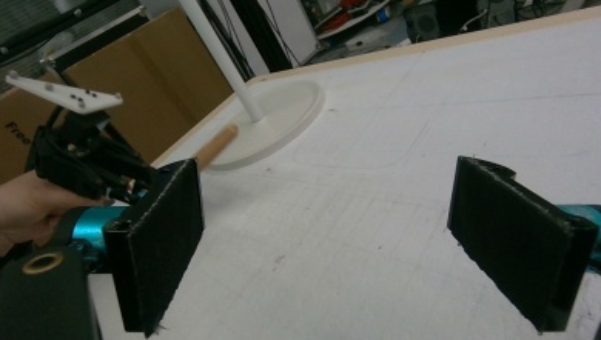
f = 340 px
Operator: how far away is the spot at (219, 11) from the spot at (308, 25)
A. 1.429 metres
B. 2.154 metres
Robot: A
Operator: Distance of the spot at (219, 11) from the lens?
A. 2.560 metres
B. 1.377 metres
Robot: B
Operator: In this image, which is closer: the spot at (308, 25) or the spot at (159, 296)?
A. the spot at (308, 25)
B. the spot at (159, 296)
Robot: B
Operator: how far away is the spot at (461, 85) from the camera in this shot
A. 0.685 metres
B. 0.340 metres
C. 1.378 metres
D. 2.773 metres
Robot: B
